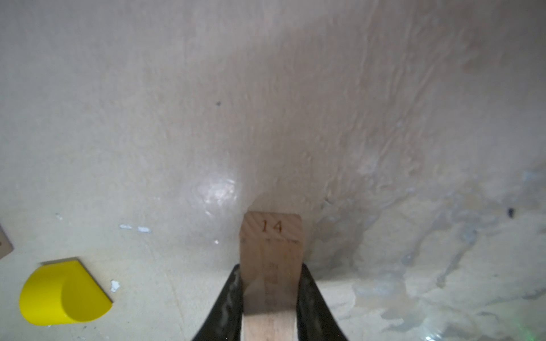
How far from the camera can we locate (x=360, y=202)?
79 millimetres

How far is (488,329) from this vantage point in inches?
3.91

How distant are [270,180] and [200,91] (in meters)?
0.040

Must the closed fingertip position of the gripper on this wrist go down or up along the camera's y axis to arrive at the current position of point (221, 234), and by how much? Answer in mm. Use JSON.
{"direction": "up", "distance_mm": 21}

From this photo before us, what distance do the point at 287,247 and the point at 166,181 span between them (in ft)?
0.187

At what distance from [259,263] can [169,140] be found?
57mm

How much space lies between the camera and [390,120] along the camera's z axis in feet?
0.216

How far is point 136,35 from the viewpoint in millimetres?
63

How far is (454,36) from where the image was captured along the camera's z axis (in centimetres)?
5.6

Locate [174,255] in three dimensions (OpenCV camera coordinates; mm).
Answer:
(-50, 42, 100)

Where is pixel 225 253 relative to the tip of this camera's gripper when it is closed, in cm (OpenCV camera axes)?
(-2.1, -1.0, 0.2)

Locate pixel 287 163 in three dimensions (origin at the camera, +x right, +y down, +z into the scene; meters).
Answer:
(0.007, -0.002, 0.075)

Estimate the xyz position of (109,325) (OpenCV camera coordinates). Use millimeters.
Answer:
(-110, 101, 131)

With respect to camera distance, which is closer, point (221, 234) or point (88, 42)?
point (88, 42)

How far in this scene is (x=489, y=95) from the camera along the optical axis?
0.199 ft

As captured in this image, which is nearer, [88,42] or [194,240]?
[88,42]

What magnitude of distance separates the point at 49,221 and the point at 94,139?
59 millimetres

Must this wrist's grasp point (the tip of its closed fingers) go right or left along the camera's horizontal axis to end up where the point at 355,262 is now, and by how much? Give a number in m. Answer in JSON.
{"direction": "right", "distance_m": 0.041}

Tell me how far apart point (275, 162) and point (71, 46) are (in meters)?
0.080

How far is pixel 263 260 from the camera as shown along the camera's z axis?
0.075 metres

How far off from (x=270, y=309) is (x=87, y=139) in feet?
0.332

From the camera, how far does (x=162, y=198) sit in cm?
8.7

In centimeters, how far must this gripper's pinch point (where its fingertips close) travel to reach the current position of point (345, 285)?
3.9

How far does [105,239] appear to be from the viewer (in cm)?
10.0

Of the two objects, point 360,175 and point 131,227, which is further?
point 131,227
